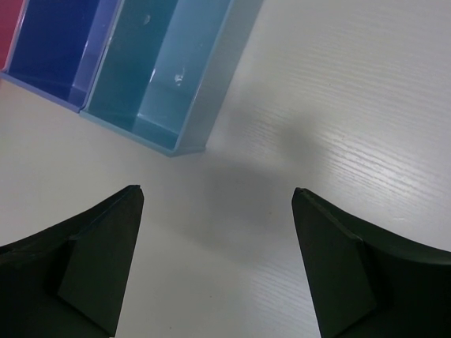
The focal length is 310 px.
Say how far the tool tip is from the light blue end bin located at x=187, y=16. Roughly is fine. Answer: 18 cm
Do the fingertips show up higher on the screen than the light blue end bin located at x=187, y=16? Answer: no
